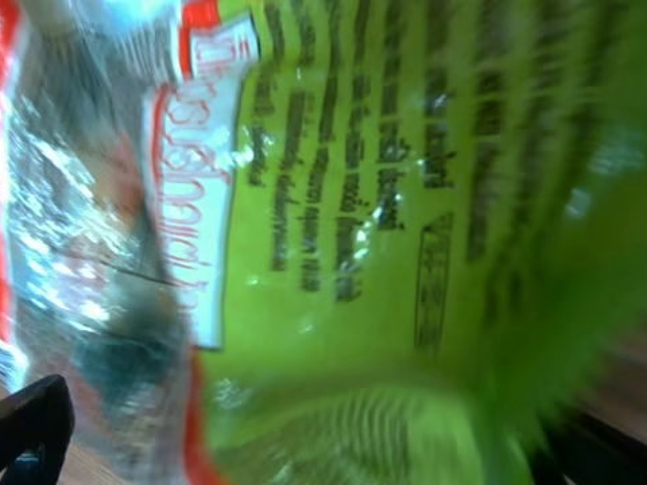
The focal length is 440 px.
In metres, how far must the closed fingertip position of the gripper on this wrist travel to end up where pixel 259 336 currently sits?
0.017

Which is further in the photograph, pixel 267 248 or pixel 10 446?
pixel 267 248

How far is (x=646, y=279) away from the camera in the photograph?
0.295 ft

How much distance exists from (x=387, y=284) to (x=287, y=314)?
0.95 inches

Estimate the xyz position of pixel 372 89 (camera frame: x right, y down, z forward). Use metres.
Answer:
(0.009, -0.030, 0.087)

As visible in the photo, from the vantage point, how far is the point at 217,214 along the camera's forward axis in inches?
3.86

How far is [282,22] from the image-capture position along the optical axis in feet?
0.285

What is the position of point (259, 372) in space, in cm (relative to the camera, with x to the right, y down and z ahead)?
(-1.6, 3.2, 10.8)

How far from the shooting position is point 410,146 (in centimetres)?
8.9

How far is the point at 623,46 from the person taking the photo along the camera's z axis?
0.080 meters

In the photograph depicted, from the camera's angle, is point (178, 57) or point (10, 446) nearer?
point (10, 446)

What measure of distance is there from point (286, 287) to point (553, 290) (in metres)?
0.056

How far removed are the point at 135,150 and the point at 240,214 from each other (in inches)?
1.22

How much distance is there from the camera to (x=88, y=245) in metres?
0.103

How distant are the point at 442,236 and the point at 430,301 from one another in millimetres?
15

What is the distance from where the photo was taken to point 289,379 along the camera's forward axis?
0.107 m

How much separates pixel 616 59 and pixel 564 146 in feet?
0.052

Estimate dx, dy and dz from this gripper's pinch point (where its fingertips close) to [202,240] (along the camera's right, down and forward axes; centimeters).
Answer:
(-1.9, -3.5, 0.5)

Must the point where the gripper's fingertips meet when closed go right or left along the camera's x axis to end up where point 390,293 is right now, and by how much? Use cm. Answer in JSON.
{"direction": "right", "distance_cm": 2.4}

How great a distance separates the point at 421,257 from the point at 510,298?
0.067 ft

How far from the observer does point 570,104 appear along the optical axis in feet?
0.275

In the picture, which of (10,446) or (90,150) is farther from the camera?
(90,150)

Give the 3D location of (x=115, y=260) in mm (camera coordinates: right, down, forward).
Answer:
(-53, 5, 106)

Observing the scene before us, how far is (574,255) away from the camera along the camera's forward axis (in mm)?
92
